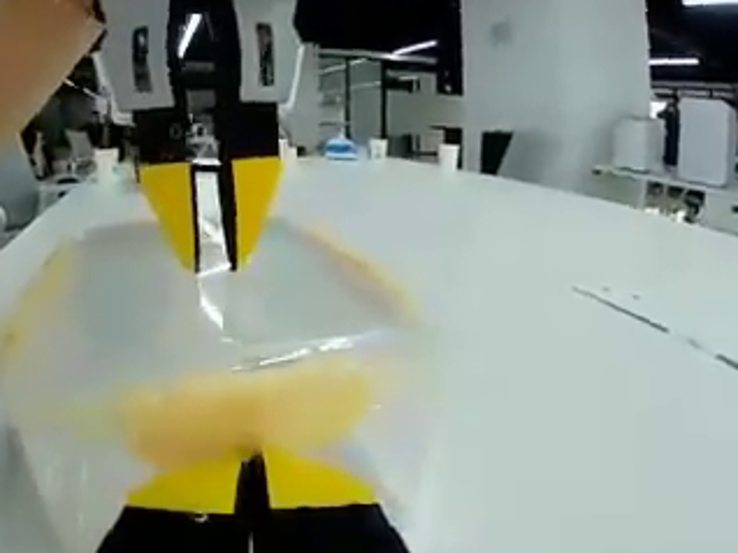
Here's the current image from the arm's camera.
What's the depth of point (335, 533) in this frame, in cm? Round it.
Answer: Roughly 8 centimetres.
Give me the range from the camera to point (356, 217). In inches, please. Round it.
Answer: Roughly 29 inches.
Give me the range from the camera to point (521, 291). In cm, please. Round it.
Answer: Roughly 44 centimetres.
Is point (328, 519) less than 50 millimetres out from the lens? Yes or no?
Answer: No.
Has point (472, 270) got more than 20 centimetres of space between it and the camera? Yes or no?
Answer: Yes.
